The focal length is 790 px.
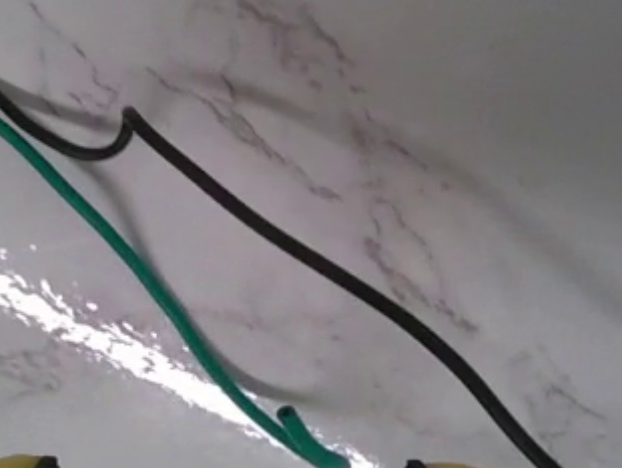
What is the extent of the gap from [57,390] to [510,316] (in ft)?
0.328

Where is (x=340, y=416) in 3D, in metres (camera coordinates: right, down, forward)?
(0.006, 0.039, 0.174)

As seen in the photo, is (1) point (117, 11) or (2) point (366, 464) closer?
(1) point (117, 11)

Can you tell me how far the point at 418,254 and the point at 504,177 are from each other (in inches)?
0.89

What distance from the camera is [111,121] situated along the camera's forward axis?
161mm

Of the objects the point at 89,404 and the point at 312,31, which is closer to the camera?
the point at 312,31

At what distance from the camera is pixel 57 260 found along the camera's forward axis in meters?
0.169

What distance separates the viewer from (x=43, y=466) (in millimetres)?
85

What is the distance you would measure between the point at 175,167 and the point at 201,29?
2.9 cm

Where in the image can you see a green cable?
(320, 460)

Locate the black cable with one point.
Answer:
(350, 288)

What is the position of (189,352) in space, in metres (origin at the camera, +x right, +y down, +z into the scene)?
(-0.027, 0.026, 0.172)

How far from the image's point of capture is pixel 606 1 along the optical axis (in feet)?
0.495

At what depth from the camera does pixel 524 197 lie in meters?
0.161

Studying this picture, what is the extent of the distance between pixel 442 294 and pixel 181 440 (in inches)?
2.61

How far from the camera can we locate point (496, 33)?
15.3cm

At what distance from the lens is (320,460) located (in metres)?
0.177

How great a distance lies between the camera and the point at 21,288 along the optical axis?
0.171 m
